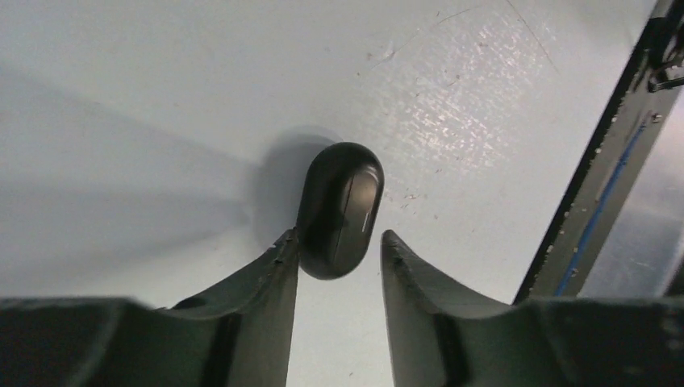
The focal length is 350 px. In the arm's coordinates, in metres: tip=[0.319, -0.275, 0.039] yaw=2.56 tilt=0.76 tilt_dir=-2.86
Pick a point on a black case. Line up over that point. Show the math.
Black case: at (339, 205)
Going straight down, the gripper lands at: (335, 234)
Offset right in the picture ≈ 0.002 m
Offset up in the picture ≈ 0.013 m
Picture right, in the arm's axes = (cos(yaw), sin(yaw)) = (cos(2.56), sin(2.56)) = (-0.836, 0.549)
Picture up, in the arm's axes = (-sin(yaw), cos(yaw)) = (-0.549, -0.836)
Move = offset right × picture right + offset up × picture up = 0.002 × (-0.836, 0.549) + 0.013 × (-0.549, -0.836) = (-0.009, -0.010) m
New position = tip + move = (0.319, -0.275) + (-0.009, -0.010) = (0.310, -0.285) m
Length of the move = √((-0.009)² + (-0.010)²) = 0.013 m
Lined up to begin with (within 0.02 m)? 0.013 < 0.02, so yes
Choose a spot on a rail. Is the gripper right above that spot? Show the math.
Rail: at (605, 185)
Going straight down, the gripper lands at: (335, 234)
Offset right in the picture ≈ 0.343 m
Offset up in the picture ≈ -0.040 m, ignoring height (the point only appears above the landing spot because of the viewpoint)
Picture right, in the arm's axes = (cos(yaw), sin(yaw)) = (cos(2.56), sin(2.56)) = (-0.836, 0.549)
Picture up, in the arm's axes = (-sin(yaw), cos(yaw)) = (-0.549, -0.836)
Move = offset right × picture right + offset up × picture up = 0.343 × (-0.836, 0.549) + (-0.040) × (-0.549, -0.836) = (-0.265, 0.222) m
New position = tip + move = (0.319, -0.275) + (-0.265, 0.222) = (0.054, -0.053) m
Length of the move = √((-0.265)² + 0.222²) = 0.346 m
Lined up (within 0.02 m)? 0.346 ≥ 0.02, so no
